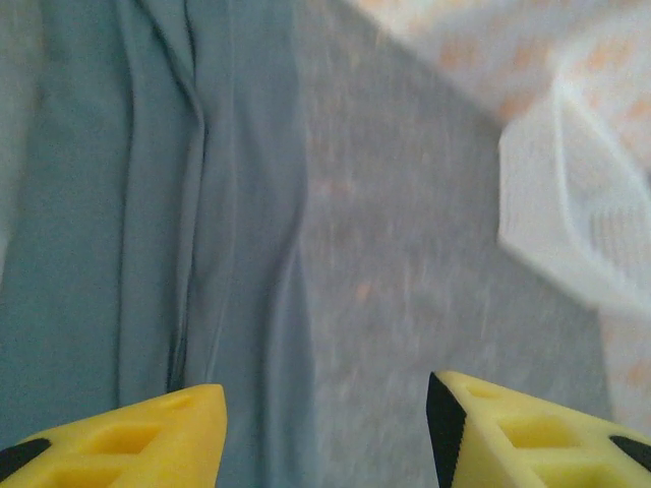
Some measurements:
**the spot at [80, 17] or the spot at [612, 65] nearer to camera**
spot at [80, 17]

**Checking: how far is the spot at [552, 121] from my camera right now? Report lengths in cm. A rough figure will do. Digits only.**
49

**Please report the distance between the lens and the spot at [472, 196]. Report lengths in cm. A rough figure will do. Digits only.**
53

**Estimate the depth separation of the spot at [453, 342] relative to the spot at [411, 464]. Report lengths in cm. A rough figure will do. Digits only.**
8

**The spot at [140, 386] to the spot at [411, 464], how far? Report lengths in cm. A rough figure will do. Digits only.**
25

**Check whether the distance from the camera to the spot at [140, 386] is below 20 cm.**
No

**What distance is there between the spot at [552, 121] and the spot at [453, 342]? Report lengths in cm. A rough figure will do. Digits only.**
30

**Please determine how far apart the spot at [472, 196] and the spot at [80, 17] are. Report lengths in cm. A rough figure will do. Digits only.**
46

